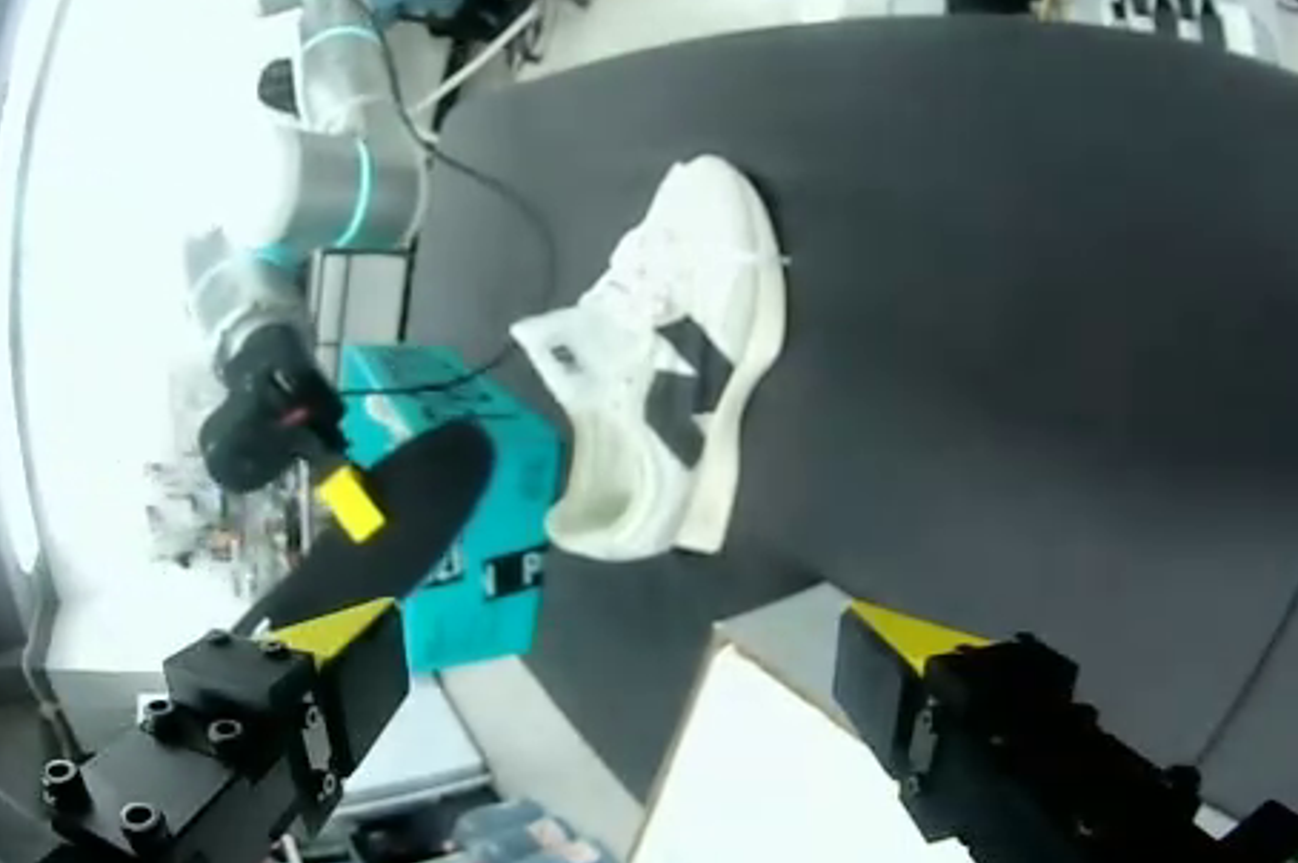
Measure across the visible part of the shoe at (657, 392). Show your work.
Actual span ≈ 22.3 cm
Edge pixels: (640, 225), (674, 546)
Span in pixels = √((674 − 640)² + (546 − 225)²) = 323 px
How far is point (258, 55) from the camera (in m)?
2.357
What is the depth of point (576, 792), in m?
2.008
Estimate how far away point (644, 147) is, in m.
0.518
